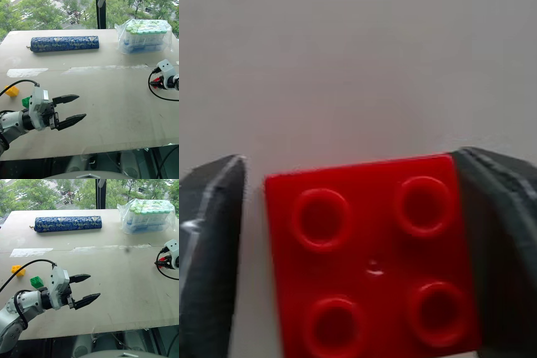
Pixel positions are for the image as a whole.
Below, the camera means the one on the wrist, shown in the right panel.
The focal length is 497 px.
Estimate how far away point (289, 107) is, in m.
0.113
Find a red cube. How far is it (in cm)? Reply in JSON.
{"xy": [373, 265], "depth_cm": 8.6}
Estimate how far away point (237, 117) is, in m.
0.111
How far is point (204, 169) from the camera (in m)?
0.090
